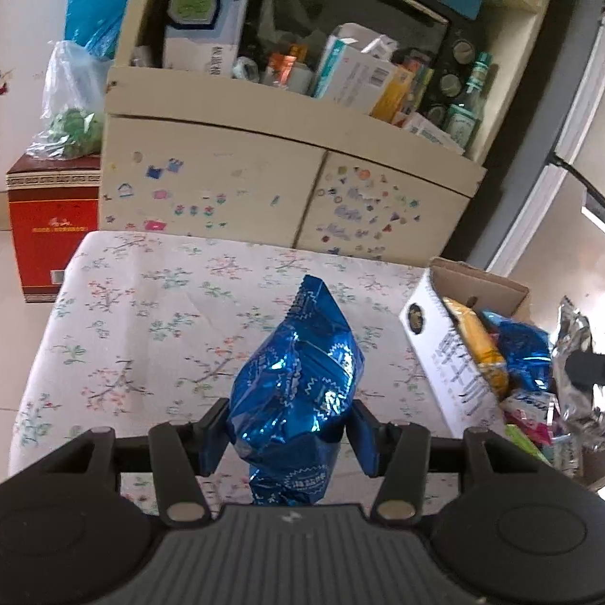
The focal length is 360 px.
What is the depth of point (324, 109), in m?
0.367
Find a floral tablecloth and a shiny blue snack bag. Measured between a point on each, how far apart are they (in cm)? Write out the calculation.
Floral tablecloth: at (161, 312), depth ≈ 31.9 cm
Shiny blue snack bag: at (298, 379), depth ≈ 11.9 cm
Offset across the image ≈ 12.6 cm
Depth offset = 31.9 - 11.9 = 20.0 cm
Distance = sqrt(offset across the image^2 + depth offset^2) = sqrt(12.6^2 + 20.0^2) = 23.6 cm
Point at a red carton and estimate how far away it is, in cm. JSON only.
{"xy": [53, 226], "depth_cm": 52.8}
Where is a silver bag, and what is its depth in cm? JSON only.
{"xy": [576, 336], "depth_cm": 17.5}
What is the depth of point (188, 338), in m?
0.305
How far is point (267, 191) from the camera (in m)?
0.426
